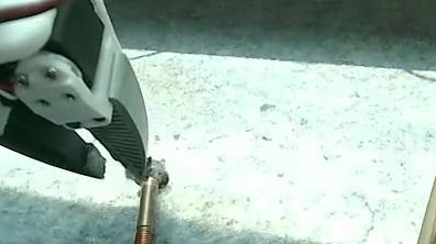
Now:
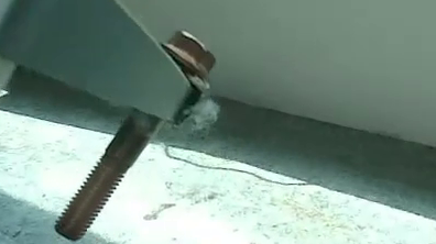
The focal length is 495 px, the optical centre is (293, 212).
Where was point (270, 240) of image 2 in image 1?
hidden
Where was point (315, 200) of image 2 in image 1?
[168, 69]
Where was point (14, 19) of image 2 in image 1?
moved
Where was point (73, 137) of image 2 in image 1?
out of view
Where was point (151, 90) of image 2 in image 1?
moved
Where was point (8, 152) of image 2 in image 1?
out of view
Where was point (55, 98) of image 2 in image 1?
out of view
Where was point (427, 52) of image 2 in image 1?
out of view
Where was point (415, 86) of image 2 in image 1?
out of view
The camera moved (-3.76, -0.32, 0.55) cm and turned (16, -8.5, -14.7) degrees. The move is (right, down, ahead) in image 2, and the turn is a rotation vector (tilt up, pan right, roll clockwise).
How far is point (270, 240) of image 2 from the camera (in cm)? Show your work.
Same point in image 1: hidden, so can't triangulate
Depth ~ 35.1 cm
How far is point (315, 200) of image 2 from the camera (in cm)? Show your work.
Same point in image 1: (168, 69)
Lens distortion: small
Corrected for the turn = (168, 69) rotated by (-16, 8.5, 14.7) degrees = (268, 195)
Shift in x = 268 - 315 = -47 px
Pixels from centre = 268 - 293 = -25 px
Depth = (focal length * move right - pixels from centre * move ahead) / shift = (495 * (-3.76) - (-25) * 0.55) / (-47) = (-1861.2 - (-13.75)) / (-47) = -1847.45 / (-47) = 39.3 cm
